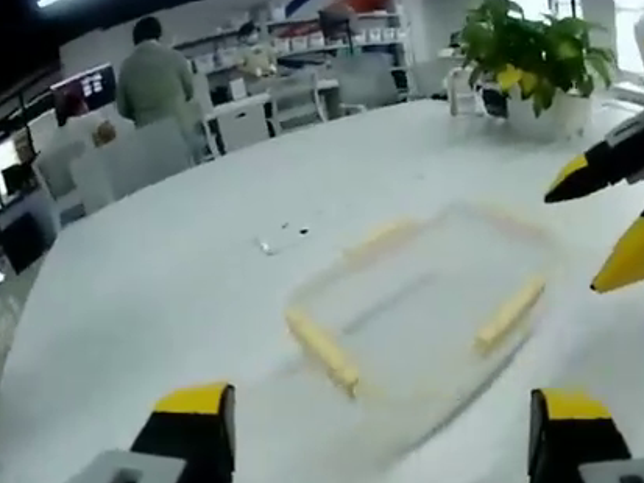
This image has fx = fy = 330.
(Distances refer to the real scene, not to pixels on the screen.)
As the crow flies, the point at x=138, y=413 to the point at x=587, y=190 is 0.40 m.
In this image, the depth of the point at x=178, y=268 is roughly 0.40 m.
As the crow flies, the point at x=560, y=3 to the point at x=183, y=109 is 2.77 m.
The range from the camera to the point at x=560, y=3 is 1.34 m.
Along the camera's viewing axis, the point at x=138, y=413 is 0.22 m out.
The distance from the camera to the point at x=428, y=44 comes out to 6.14 m.
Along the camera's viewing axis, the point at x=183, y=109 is 2.10 m out.
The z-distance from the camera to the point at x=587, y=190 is 0.19 m.
